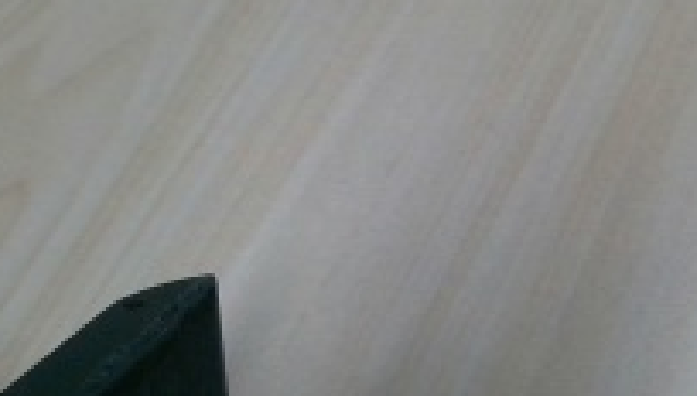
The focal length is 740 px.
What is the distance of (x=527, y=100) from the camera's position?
0.14 m

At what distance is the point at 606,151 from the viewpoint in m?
0.13

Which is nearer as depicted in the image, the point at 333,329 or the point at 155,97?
the point at 333,329

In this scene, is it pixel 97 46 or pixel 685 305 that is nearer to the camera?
pixel 685 305

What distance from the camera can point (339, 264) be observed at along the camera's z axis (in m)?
0.13

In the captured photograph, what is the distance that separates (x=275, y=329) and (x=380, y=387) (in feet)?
0.07

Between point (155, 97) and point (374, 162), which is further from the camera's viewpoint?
point (155, 97)

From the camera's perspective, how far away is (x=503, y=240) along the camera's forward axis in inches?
5.00

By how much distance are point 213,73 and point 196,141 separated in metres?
0.02

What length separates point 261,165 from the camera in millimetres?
148

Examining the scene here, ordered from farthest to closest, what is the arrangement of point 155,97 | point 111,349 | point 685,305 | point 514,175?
point 155,97, point 514,175, point 685,305, point 111,349

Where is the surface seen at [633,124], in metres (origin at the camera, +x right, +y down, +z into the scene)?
(0.053, -0.014, 0.134)

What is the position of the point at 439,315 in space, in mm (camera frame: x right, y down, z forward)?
(15, 20, 122)

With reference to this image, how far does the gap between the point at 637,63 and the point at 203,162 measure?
0.09 metres

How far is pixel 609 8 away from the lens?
15.0 centimetres

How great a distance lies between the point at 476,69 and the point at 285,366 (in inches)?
2.73

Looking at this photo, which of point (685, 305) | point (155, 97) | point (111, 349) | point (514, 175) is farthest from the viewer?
point (155, 97)

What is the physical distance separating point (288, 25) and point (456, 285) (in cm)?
7.3

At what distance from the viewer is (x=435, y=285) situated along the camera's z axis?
0.13 metres

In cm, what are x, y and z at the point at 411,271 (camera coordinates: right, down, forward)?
(1.1, 1.3, 12.8)

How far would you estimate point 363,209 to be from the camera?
137 mm

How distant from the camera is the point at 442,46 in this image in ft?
0.51
